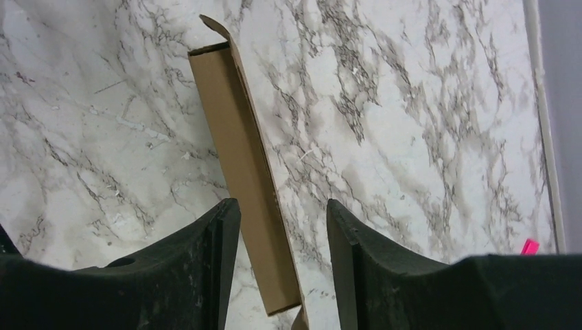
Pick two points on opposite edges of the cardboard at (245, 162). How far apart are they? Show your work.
Actual size ≈ 3.2 cm
Edge pixels: (222, 169), (266, 156)
Apparent size = sqrt((266 - 222)^2 + (169 - 156)^2) = 46 px
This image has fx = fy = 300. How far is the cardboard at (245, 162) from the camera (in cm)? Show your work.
Depth = focal length * actual size / apparent size = 300 * 3.2 / 46 = 20.9 cm
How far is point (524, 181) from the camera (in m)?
0.49
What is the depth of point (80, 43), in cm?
27.3
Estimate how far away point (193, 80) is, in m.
0.31
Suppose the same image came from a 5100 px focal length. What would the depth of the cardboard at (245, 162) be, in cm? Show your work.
Depth = focal length * actual size / apparent size = 5100 * 3.2 / 46 = 354.8 cm
